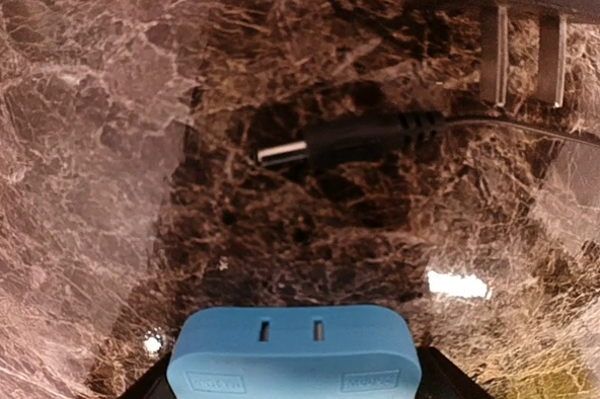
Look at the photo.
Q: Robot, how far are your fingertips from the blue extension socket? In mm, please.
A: 28
